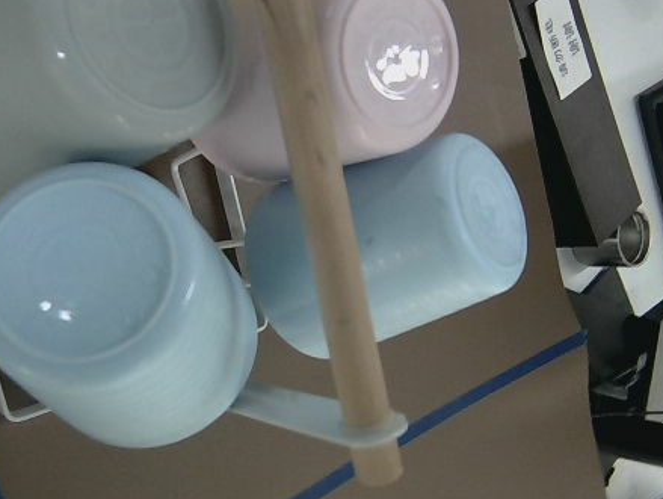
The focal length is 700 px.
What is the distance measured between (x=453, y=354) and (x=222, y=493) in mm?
178

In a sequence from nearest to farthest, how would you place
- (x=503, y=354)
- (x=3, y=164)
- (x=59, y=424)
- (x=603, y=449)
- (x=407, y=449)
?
(x=3, y=164) < (x=59, y=424) < (x=407, y=449) < (x=503, y=354) < (x=603, y=449)

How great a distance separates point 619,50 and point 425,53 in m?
0.61

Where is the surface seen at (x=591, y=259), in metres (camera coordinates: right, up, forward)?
(0.241, -0.010, 0.662)

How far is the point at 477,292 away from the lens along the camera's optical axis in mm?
233

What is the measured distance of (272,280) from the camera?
25.5 cm

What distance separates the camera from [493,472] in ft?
1.55

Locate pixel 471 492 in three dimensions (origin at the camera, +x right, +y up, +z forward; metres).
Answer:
(0.093, -0.161, 0.461)

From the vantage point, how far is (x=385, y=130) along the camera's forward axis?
0.699 feet

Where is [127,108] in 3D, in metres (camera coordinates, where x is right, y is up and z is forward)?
(-0.047, 0.032, 0.161)

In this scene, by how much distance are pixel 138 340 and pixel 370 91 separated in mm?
101

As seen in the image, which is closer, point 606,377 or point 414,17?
point 414,17

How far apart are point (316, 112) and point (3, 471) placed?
0.721 ft

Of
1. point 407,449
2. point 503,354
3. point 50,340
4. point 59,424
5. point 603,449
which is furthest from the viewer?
point 603,449

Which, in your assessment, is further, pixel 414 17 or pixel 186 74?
pixel 414 17

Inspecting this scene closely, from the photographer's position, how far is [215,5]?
179mm

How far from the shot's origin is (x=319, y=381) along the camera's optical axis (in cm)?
38.9

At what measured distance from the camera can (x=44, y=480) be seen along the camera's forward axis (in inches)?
11.77

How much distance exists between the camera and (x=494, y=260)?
232 millimetres

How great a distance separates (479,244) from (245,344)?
0.269 ft

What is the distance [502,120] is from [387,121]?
289 mm

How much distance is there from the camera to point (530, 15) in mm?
554

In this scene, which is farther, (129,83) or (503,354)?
(503,354)
